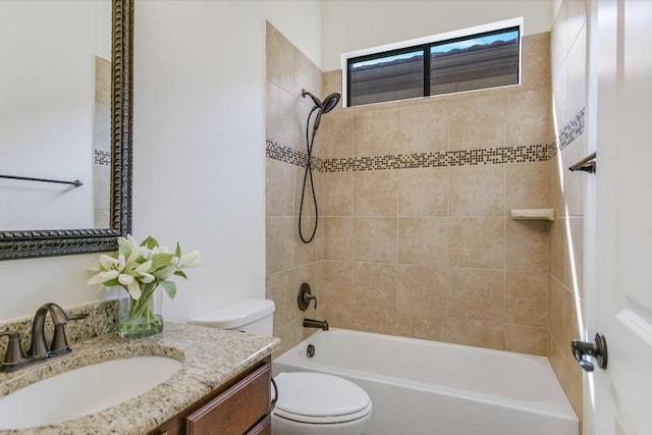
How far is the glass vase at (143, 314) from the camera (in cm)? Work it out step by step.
Edge pixels: (143, 286), (143, 337)
Actual span: about 16.0 cm
Span in pixels = 337 - 286 = 51 px
Focal length: about 340 px
Distance from the camera = focal length * actual span / span in pixels = 340 * 16.0 / 51 = 106.7 cm
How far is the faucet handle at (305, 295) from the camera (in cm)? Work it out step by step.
Edge pixels: (304, 282), (304, 311)
Actual span: about 19.9 cm
Span in pixels = 311 - 282 = 29 px
Distance from the camera = focal length * actual span / span in pixels = 340 * 19.9 / 29 = 233.3 cm
